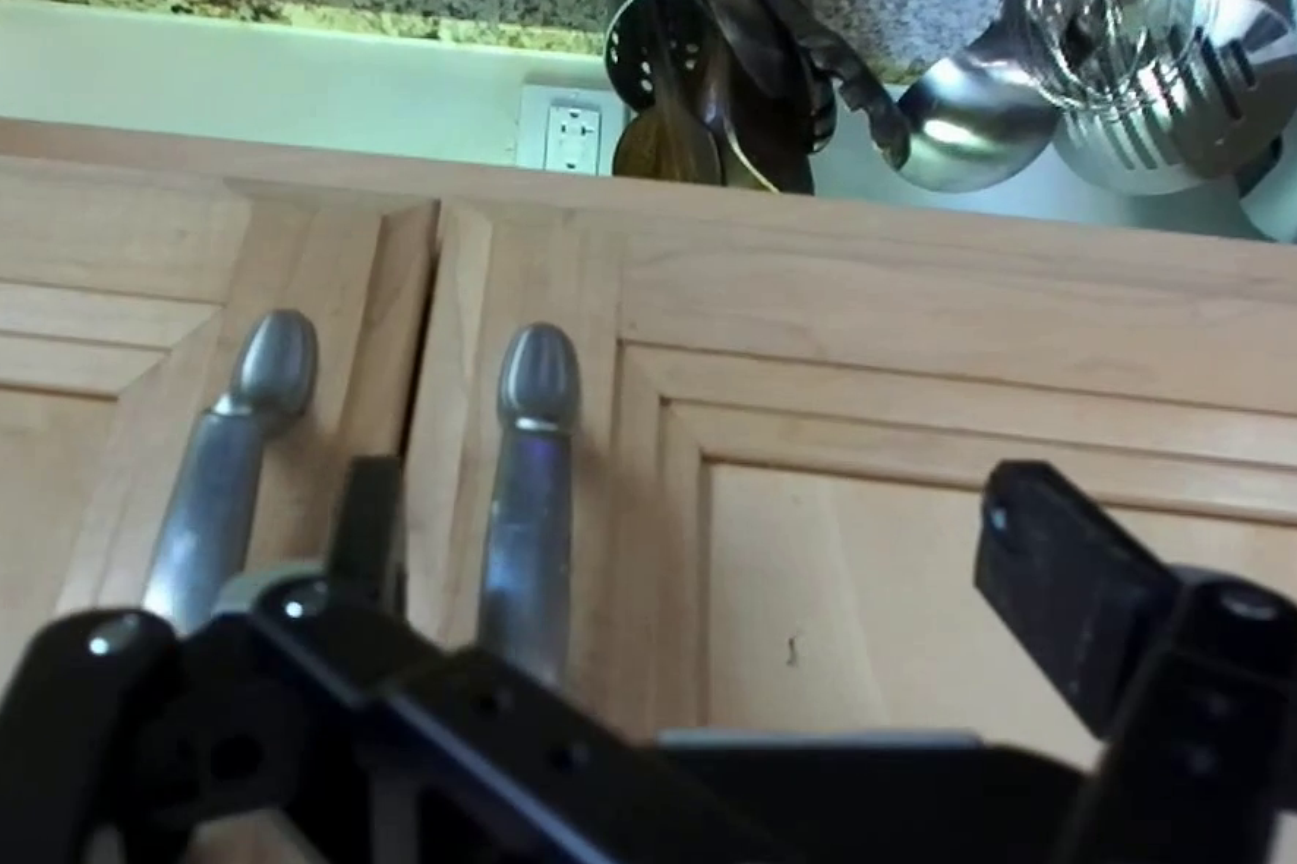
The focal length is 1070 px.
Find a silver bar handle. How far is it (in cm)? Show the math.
Location: (530, 527)
Edges: (490, 501), (570, 507)
Size in the image = sqrt((570 - 490)^2 + (507 - 501)^2) = 80 px
Physical size: about 1.3 cm
Depth = focal length * physical size / size in the image = 1070 * 1.3 / 80 = 17.4 cm
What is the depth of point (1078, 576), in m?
0.135
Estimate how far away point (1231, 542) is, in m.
0.210
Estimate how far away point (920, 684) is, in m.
0.196
